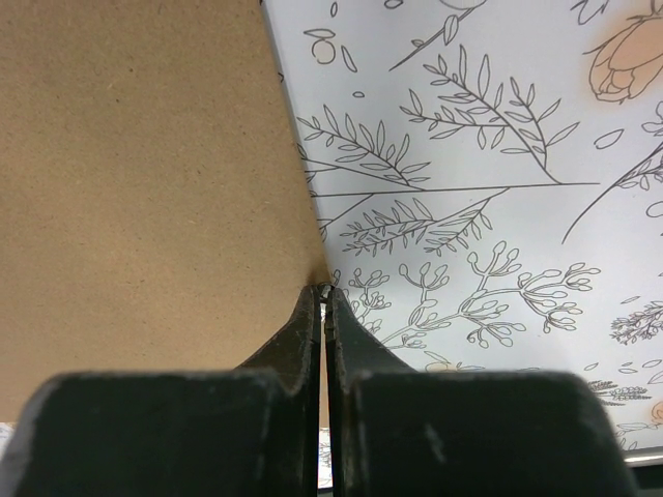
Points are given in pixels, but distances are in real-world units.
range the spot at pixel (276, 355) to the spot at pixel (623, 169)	0.11 m
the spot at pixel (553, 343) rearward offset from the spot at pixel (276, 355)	0.07 m
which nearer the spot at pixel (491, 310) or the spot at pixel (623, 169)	the spot at pixel (623, 169)
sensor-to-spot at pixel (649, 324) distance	0.15 m
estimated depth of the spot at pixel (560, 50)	0.10 m
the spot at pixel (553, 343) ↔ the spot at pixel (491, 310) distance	0.03 m
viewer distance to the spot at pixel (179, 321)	0.17 m
